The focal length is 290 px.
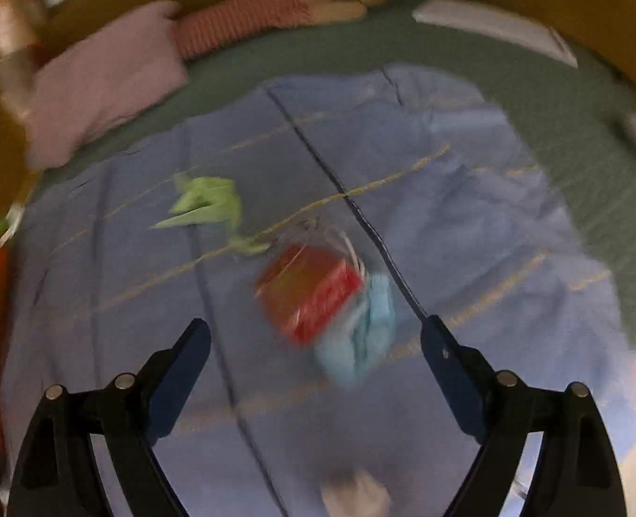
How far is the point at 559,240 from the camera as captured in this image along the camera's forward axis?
8.48 inches

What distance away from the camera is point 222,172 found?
1.137 ft

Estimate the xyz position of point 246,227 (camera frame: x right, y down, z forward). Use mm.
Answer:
(-75, -32, 295)

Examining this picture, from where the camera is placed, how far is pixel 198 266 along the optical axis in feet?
0.928

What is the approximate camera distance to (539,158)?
27.5 centimetres

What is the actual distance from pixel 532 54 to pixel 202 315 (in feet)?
2.832

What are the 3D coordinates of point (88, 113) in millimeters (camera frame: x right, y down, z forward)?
(-577, -350, 481)

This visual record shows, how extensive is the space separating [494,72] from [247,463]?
675 millimetres

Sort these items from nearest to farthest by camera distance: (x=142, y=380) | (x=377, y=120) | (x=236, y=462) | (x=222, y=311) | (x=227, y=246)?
(x=142, y=380), (x=236, y=462), (x=222, y=311), (x=227, y=246), (x=377, y=120)

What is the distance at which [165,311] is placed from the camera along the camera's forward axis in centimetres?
26.3

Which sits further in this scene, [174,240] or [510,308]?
[174,240]

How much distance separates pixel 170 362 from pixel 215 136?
0.400 meters

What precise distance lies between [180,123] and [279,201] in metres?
0.324

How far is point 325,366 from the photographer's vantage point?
20.5 cm

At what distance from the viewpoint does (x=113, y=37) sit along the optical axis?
0.482 metres

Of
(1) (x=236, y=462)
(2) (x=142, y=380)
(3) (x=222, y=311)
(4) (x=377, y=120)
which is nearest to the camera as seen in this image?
(2) (x=142, y=380)

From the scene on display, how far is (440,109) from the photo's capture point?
32.6 cm

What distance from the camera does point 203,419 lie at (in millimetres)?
205

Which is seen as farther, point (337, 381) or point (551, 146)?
point (551, 146)

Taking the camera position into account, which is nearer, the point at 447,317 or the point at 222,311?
the point at 447,317

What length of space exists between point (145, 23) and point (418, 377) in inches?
39.19

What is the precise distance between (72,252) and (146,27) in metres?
0.665

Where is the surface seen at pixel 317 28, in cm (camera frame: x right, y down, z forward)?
(-0.3, -62.8, 61.0)
